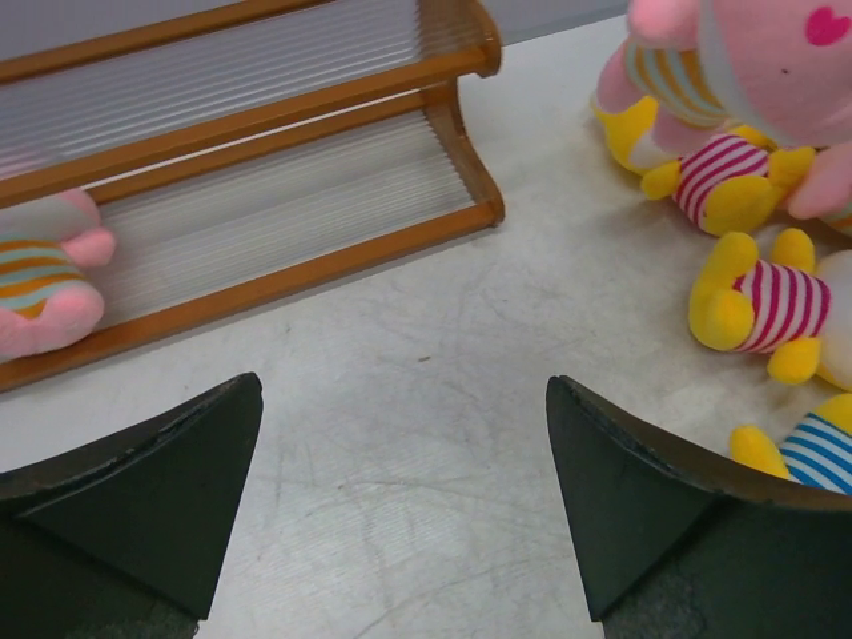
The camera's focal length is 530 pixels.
Moving the pink toy at x=55, y=236 toward the pink-striped shirt at x=791, y=300: is that a move to the left or to the right in this view?
Answer: Right.
In which horizontal direction in the image should the gripper be moved to line up with the heart at x=827, y=29?
Answer: Right.
Which is it for the heart at x=827, y=29 to reach the pink-striped shirt at x=791, y=300: farther from the camera, or closer to it?
Answer: Farther.
